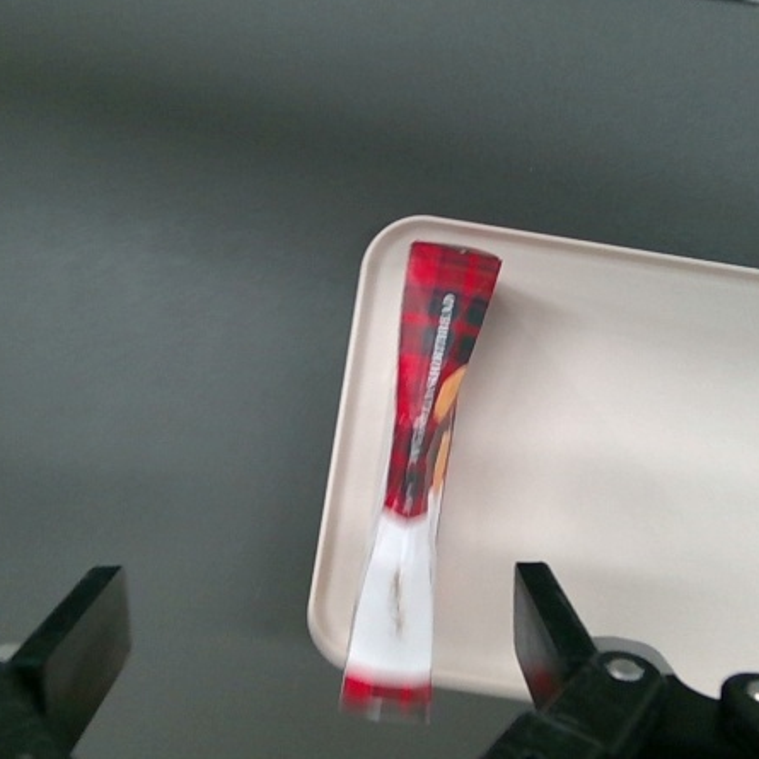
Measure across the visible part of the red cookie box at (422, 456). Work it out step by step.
Physical size ≈ 20.2 cm
Endpoints: (382, 705), (456, 247)
Apparent size = √((456 − 382)² + (705 − 247)²) = 464 px
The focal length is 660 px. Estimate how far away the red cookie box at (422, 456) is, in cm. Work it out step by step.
Depth = focal length × physical size / apparent size = 660 × 20.2 / 464 = 28.7 cm
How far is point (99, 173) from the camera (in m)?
0.388
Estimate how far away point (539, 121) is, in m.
0.382
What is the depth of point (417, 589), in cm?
28.5
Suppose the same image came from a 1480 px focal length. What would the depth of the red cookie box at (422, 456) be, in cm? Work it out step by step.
Depth = focal length × physical size / apparent size = 1480 × 20.2 / 464 = 64.4 cm
